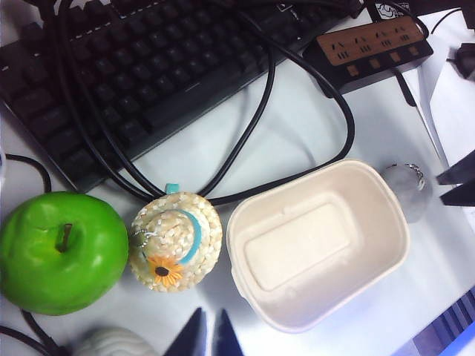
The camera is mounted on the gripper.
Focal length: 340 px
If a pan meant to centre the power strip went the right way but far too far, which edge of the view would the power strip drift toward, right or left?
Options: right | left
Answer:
left
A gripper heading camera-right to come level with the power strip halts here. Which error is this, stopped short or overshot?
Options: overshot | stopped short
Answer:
stopped short
